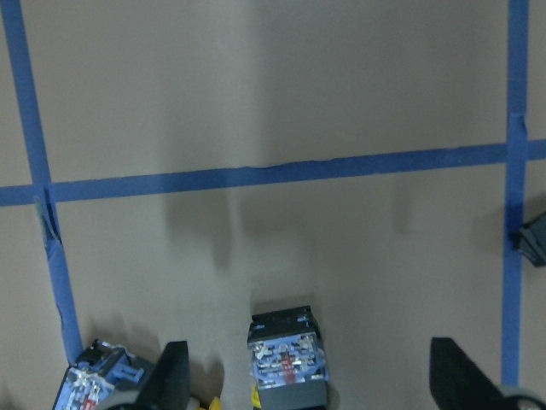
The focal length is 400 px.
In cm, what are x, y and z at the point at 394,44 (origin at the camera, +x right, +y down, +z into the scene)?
(5.7, -7.8, 19.0)

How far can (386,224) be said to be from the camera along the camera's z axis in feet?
0.674

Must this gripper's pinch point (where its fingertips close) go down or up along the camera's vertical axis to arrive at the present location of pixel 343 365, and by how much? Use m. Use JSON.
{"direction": "down", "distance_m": 0.030}

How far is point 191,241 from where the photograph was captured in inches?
8.20

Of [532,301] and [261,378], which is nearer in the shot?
[261,378]

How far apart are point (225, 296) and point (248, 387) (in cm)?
5.5

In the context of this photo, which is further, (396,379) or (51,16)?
(396,379)

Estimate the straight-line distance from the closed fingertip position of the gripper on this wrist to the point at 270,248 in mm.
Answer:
62

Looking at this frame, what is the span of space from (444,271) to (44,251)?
213 millimetres

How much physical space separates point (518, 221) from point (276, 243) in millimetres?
126

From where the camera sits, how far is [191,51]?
0.628 ft

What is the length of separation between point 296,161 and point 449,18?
0.099 meters

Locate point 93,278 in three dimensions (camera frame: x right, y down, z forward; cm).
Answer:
(-9.8, 3.8, 21.2)

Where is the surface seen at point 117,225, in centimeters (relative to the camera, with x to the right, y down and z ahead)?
(-8.3, 1.0, 20.7)

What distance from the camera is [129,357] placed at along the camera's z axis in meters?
0.213

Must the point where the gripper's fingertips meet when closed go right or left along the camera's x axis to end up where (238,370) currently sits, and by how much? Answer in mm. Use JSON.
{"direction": "left", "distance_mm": 33}

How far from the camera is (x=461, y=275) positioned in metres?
0.210

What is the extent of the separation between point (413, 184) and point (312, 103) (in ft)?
0.215

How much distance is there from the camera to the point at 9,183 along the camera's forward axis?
0.204 meters

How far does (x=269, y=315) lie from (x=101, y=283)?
9.2 centimetres

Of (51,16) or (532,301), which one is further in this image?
(532,301)

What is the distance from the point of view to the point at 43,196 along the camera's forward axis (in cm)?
20.5

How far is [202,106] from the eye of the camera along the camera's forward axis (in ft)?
0.644

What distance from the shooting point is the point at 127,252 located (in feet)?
0.688

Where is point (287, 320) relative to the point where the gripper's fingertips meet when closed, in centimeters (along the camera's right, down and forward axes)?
(-0.7, 0.0, 3.8)
